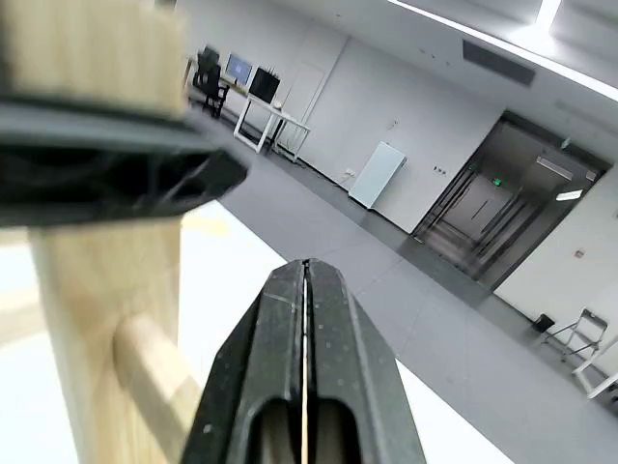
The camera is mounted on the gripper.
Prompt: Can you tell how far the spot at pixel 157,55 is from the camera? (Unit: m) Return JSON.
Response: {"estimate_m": 0.078}

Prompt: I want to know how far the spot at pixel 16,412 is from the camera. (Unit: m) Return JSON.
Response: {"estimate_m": 0.159}

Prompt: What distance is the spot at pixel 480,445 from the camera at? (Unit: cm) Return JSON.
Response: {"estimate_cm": 32.6}

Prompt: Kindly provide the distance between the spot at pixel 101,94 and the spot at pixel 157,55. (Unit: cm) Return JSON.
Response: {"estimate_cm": 1.9}

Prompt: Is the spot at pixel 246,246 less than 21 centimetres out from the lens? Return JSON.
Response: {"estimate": false}

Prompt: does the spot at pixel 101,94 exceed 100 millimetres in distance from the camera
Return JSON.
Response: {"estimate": false}

